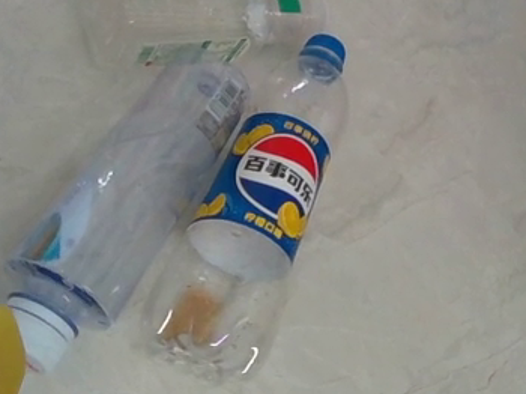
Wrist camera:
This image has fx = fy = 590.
If you cut out the Pepsi bottle @ (218, 300) and the white-capped bottle @ (77, 268) and pasted them in a row keeping their left-to-right order, which would be leftmost, the white-capped bottle @ (77, 268) or the Pepsi bottle @ (218, 300)?
the white-capped bottle

Without any mirroring error, which side of the gripper does the Pepsi bottle @ (218, 300) show up on in the camera image, left or right?
left

To push the white-capped bottle @ (77, 268) out of the shot without it ever being centred, should the camera turn right or left?
right

